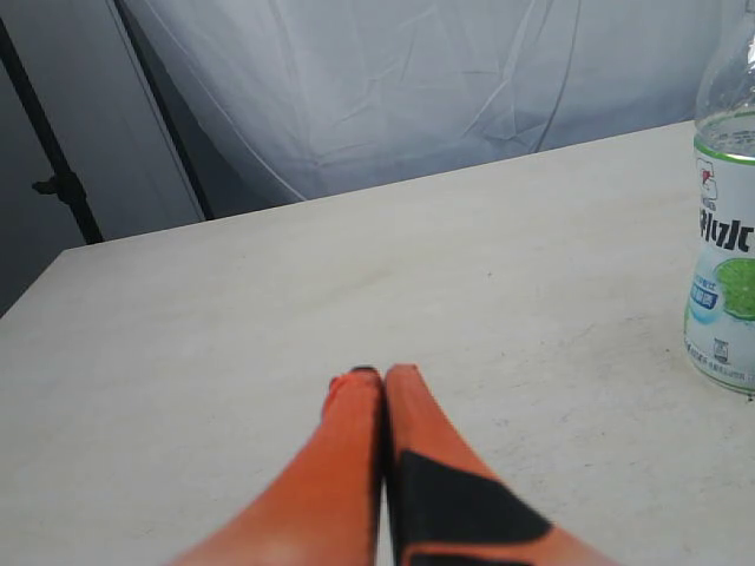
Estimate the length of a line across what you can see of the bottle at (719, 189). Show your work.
Real size ≈ 19.2 cm
Endpoints: (719, 47), (719, 383)
Size in pixels = 383 − 47 = 336 px
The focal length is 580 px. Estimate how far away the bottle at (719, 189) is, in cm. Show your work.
Distance from the camera = focal length × real size ÷ size in pixels = 580 × 19.2 ÷ 336 = 33.1 cm
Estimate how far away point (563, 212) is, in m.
0.571
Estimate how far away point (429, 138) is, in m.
0.782
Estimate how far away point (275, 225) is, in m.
0.683
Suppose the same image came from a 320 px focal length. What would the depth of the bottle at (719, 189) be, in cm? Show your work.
Distance from the camera = focal length × real size ÷ size in pixels = 320 × 19.2 ÷ 336 = 18.3 cm
